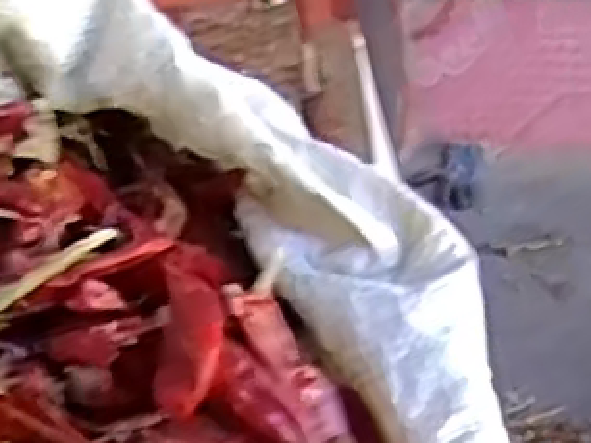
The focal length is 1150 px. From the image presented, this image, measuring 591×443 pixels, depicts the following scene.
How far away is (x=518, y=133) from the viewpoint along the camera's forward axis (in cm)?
182.7

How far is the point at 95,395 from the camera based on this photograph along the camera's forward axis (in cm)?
51.6

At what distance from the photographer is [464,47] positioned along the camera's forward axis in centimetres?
173.5

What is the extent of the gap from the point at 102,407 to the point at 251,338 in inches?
2.95

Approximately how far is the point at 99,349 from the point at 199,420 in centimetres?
5.3

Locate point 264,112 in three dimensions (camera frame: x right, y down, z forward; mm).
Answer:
(-16, -61, 644)

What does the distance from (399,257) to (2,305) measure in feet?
0.664

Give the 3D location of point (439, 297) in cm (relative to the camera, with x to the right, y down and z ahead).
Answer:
(6.9, 3.6, 54.2)

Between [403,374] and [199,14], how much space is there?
591 mm

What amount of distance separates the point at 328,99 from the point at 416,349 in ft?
1.306

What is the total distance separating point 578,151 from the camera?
5.985ft

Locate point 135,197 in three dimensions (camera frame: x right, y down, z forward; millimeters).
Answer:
(-86, -13, 640)

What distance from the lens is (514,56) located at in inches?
68.26

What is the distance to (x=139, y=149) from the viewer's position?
70.5 centimetres

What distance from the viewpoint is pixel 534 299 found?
1.595 meters

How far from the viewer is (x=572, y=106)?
1774mm

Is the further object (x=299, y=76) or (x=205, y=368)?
(x=299, y=76)

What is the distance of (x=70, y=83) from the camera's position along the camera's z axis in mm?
617
